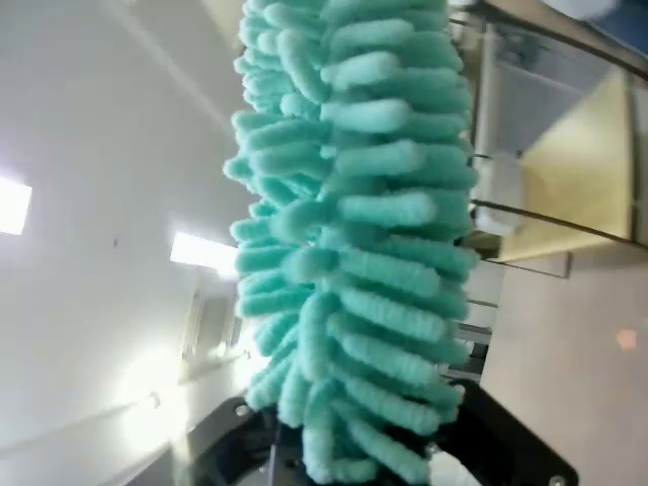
In this image, the depth of the spot at (x=199, y=20) is roughly 186.3 cm.
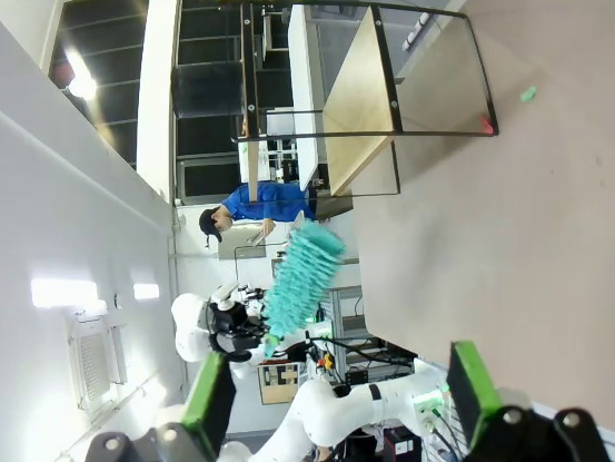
In this image, the depth of the spot at (x=472, y=26) is roughly 51.8 cm.
